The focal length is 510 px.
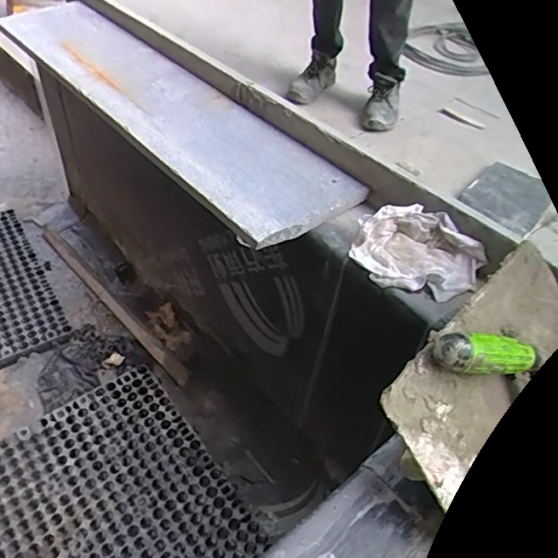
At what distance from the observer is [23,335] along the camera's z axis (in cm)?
108.9

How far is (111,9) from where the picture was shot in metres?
1.107

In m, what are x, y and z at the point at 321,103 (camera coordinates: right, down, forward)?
(0.156, -0.651, 1.907)

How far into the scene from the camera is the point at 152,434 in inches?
37.71

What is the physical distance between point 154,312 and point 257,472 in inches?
17.69

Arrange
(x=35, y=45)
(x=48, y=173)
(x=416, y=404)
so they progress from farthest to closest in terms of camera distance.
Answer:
(x=48, y=173) > (x=35, y=45) > (x=416, y=404)

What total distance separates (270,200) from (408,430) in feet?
1.334

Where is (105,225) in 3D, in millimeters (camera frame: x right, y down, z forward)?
(-446, -137, 1326)

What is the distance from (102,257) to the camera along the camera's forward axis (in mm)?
1326

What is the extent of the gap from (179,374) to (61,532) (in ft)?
1.157

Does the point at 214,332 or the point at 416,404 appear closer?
the point at 416,404

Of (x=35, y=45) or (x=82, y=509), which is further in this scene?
(x=35, y=45)

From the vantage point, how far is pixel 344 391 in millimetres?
845

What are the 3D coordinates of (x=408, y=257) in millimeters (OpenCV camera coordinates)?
(166, -28, 657)

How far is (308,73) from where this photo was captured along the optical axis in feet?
6.581

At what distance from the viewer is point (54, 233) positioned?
1349mm

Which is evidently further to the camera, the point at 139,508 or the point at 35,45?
the point at 35,45

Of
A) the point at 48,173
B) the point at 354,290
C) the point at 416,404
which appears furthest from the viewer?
the point at 48,173

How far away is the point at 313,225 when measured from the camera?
2.256ft

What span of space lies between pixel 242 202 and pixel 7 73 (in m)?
1.665

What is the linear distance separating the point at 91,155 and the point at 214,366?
551 mm

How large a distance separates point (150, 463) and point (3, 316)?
487 mm

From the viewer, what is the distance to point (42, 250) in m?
1.295
